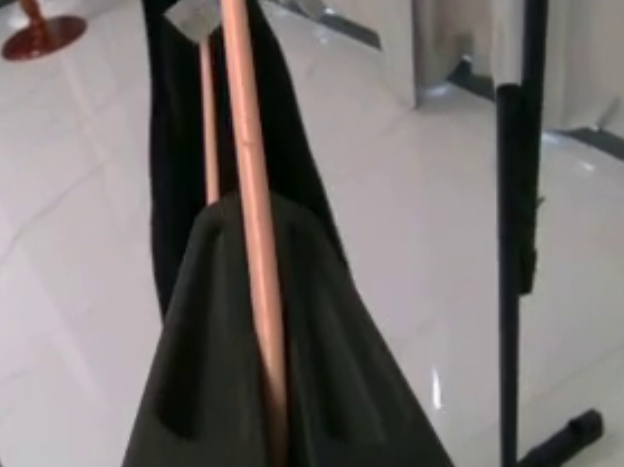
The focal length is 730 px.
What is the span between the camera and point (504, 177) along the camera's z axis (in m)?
0.833

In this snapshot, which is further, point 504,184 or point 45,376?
point 45,376

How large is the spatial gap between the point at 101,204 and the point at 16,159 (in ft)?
1.657

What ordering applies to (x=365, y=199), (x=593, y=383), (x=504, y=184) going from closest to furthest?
(x=504, y=184)
(x=593, y=383)
(x=365, y=199)

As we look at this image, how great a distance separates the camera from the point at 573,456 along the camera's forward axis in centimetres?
125.0

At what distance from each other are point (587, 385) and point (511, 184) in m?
0.658

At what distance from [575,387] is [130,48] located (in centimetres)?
205.1

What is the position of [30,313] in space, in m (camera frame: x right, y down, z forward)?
(-0.702, 0.200, 1.712)

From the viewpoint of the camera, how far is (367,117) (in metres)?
2.089

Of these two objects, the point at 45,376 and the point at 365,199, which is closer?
the point at 45,376

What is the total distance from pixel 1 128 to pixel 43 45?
2.036 ft

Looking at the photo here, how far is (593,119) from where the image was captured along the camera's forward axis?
1.806 m

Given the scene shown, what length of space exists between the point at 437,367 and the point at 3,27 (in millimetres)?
2774

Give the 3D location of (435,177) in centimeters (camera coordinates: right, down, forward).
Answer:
(28.9, -13.8, 183.6)

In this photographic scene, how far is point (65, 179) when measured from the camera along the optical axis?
214.3 cm

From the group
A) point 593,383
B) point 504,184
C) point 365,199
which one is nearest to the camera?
point 504,184

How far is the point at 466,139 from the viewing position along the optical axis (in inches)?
75.96

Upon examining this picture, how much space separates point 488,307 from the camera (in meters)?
1.504

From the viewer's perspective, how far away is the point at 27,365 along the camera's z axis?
1.580m

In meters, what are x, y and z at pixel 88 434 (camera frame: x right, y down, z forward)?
(-0.451, 0.406, 1.403)

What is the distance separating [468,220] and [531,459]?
62.2 centimetres

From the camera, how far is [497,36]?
1.743 metres

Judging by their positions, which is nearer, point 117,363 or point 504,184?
point 504,184
